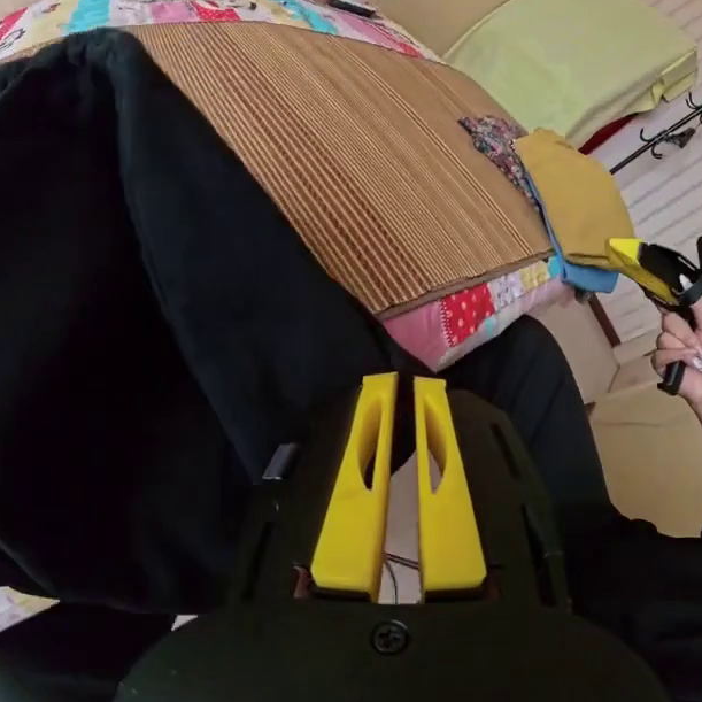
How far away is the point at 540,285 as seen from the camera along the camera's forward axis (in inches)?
22.92

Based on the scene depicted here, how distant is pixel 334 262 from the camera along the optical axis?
376mm

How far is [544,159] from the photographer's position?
676 mm

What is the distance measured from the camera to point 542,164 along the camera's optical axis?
2.225ft

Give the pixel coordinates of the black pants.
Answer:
[101,306]

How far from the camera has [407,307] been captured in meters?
0.40

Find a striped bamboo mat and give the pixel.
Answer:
(342, 145)

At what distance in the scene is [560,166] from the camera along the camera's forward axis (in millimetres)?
662

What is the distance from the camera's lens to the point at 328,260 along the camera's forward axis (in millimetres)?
374

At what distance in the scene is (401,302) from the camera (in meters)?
0.40

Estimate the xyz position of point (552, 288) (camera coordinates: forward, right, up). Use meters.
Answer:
(0.620, 0.437, 0.148)
